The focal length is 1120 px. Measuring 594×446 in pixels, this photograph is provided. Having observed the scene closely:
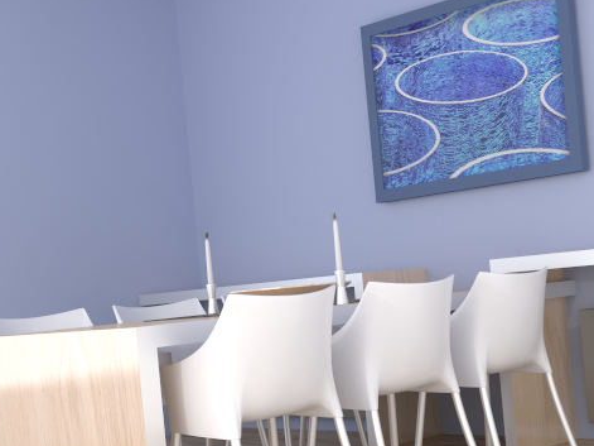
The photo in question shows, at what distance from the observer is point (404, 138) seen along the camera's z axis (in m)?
5.59

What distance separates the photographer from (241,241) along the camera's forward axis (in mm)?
6643

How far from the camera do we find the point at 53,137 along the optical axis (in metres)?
6.37

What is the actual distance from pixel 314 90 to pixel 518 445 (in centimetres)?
240

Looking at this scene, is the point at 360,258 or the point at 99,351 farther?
the point at 360,258

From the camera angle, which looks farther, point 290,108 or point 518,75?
point 290,108

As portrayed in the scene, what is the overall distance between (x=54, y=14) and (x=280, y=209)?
1.64m

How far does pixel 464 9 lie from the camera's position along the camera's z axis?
529 centimetres

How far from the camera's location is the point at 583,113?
4860mm

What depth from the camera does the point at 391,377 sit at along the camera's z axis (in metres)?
3.76

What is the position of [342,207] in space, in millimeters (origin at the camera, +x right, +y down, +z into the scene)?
(245, -80, 6017)

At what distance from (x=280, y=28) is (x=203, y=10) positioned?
703 millimetres

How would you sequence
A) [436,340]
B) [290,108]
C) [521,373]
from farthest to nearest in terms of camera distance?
[290,108] → [521,373] → [436,340]

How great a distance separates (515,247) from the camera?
518cm

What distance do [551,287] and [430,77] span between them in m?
1.26

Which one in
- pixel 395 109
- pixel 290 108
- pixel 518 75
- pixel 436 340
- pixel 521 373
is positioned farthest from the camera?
pixel 290 108

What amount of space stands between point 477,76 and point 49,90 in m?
2.48

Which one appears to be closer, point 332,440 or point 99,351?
point 99,351

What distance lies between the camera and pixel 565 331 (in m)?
4.95

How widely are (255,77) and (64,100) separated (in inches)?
41.9

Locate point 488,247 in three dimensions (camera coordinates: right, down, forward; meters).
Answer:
(0.92, 0.11, 5.30)

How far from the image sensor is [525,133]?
16.5 ft

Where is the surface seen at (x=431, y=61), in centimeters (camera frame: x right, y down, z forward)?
(66, -78, 544)
